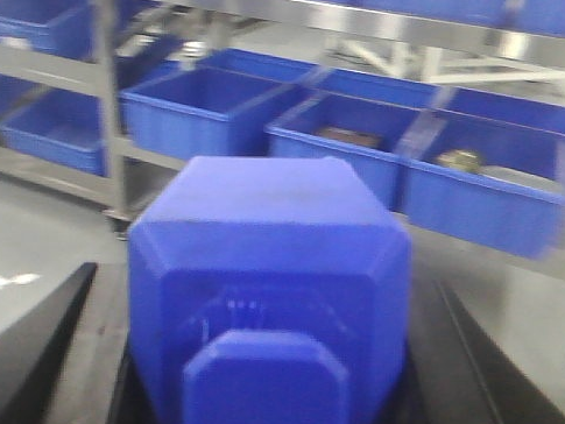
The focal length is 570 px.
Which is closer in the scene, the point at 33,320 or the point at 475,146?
the point at 33,320

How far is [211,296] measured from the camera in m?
0.084

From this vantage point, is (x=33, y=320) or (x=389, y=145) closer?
(x=33, y=320)

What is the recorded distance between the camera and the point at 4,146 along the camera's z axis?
7.023 ft

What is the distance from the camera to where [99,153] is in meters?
2.013

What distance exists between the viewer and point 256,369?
0.259ft

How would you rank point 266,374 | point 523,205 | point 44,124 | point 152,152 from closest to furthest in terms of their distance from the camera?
point 266,374 → point 523,205 → point 152,152 → point 44,124

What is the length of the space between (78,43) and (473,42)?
1.193 metres

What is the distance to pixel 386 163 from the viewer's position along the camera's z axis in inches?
55.96

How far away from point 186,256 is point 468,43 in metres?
1.291

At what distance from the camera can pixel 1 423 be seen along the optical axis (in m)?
0.067

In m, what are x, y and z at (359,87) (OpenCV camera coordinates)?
(0.287, -0.465, 2.157)

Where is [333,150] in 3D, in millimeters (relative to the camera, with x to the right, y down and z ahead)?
(129, -155, 1451)

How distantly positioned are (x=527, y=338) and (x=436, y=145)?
638mm

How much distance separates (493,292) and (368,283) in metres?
2.007

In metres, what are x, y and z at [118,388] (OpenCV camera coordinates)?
(-0.024, 0.026, 0.084)

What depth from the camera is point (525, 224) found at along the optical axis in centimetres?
134.4

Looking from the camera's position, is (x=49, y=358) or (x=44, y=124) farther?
(x=44, y=124)

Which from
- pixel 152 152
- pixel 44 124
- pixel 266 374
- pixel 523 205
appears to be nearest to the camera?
pixel 266 374

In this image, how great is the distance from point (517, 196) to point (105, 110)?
1170 mm

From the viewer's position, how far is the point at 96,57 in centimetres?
182.5

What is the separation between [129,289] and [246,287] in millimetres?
23

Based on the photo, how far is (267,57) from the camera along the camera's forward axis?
221.3 cm
